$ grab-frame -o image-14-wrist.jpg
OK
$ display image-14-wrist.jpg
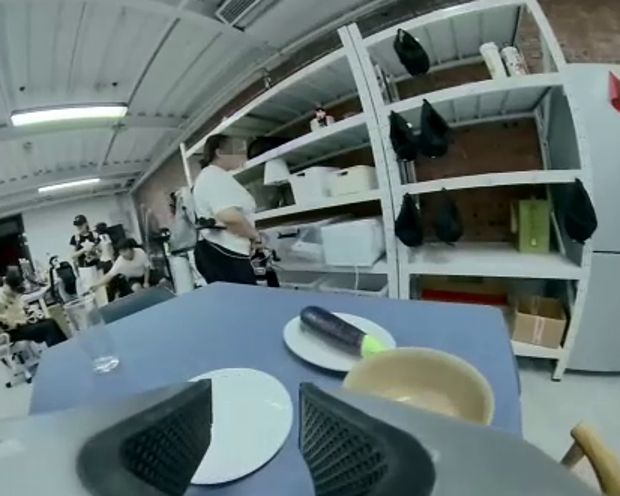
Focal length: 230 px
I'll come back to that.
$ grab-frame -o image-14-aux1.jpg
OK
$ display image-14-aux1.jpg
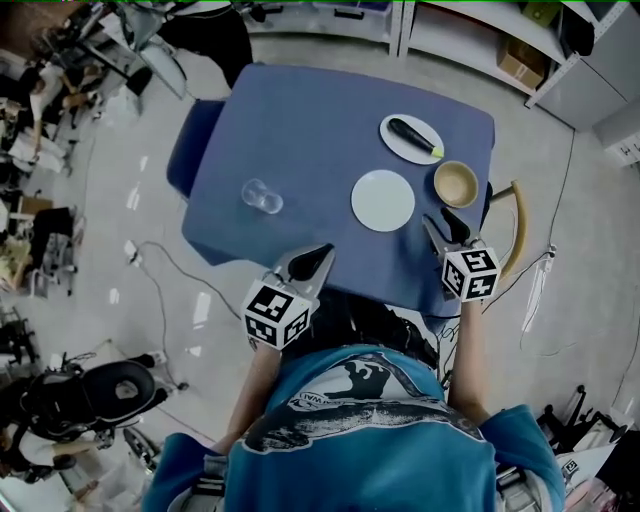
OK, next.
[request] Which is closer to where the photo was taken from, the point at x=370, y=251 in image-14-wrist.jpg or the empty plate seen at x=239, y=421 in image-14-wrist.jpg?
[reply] The empty plate seen at x=239, y=421 in image-14-wrist.jpg.
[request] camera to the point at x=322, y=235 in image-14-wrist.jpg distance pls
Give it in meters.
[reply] About 1.41 m.
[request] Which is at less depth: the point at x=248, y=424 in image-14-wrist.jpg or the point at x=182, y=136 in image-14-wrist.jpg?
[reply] The point at x=248, y=424 in image-14-wrist.jpg.
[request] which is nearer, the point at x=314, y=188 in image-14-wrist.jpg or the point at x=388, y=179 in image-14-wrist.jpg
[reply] The point at x=388, y=179 in image-14-wrist.jpg.
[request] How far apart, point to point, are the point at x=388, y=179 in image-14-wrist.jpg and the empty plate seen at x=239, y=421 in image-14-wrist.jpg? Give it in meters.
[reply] About 1.24 m.
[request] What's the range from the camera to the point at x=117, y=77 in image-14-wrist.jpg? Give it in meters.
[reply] About 1.57 m.
